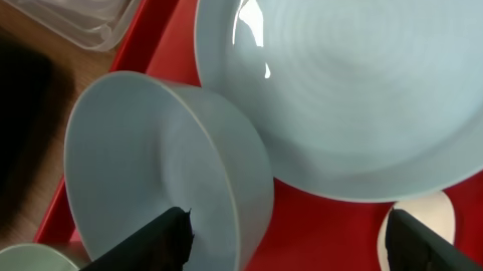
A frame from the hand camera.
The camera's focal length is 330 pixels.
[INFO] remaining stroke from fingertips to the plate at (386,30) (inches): 4
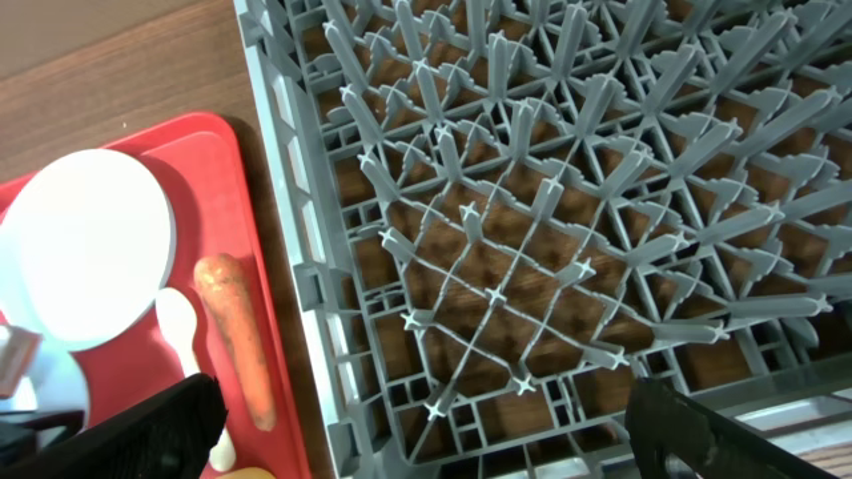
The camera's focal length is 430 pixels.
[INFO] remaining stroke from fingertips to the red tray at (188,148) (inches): 13
